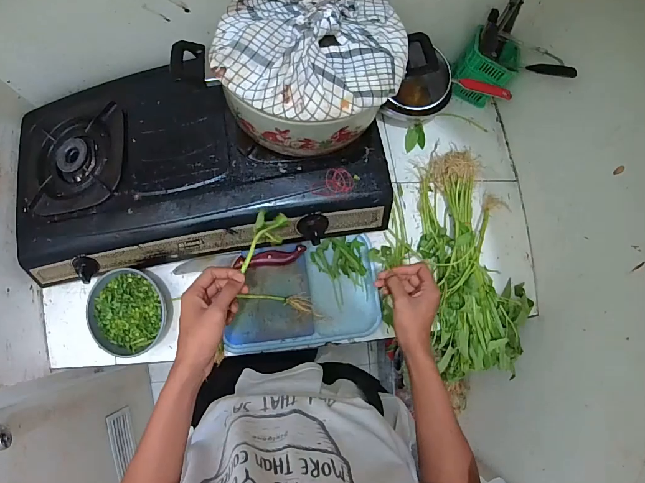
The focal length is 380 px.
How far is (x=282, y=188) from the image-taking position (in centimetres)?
62.3

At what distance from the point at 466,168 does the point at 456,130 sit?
0.437 feet

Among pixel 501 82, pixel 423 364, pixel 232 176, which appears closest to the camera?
pixel 423 364

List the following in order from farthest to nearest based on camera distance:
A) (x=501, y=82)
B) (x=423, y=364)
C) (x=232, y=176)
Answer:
(x=501, y=82), (x=232, y=176), (x=423, y=364)

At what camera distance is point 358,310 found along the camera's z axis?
0.705 meters

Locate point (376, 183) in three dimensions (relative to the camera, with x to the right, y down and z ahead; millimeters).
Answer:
(92, -99, 639)

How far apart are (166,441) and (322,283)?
0.413m

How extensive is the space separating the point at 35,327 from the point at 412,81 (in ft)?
3.134

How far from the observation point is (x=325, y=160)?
0.627m

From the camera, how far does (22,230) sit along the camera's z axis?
0.567 metres

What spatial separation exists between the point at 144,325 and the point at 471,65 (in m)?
0.845

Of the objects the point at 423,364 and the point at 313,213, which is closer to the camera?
the point at 423,364

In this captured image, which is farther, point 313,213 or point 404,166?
point 404,166

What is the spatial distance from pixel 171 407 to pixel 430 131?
2.420ft

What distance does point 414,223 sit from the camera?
0.762 metres

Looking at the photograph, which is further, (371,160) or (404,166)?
(404,166)

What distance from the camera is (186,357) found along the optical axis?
0.413 m

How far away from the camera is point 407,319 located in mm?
532

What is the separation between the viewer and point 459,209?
0.737 metres

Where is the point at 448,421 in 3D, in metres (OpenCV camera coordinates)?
(0.174, 0.229, 0.446)

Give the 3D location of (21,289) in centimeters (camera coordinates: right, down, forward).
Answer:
(-59.9, 7.5, 59.2)

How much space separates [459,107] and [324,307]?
0.565 meters

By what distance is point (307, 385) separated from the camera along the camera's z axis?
1.597 ft
